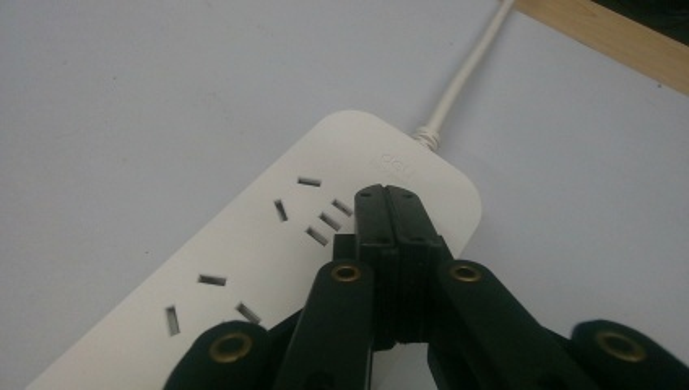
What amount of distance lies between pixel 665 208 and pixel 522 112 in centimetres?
8.0

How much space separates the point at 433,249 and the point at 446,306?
0.01 meters

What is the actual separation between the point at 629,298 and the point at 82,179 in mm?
228

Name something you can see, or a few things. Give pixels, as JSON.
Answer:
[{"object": "white cord", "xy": [467, 69]}]

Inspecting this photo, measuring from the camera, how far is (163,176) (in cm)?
14.5

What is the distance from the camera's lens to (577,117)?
0.19 metres

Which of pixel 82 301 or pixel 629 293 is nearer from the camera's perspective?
pixel 82 301

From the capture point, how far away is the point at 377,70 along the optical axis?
0.19 metres

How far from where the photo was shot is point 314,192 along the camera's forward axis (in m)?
0.12

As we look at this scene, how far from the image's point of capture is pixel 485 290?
67 mm

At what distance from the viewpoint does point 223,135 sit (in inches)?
6.22

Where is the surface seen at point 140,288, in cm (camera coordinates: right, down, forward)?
(-5.5, 2.5, 9.6)

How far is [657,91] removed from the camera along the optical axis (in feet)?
0.69

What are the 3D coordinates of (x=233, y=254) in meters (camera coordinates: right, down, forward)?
(-0.032, 0.017, 0.102)

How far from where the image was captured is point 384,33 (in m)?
0.20

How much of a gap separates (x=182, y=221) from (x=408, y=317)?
0.10 m

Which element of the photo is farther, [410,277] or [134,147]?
[134,147]

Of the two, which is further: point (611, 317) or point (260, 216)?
point (611, 317)
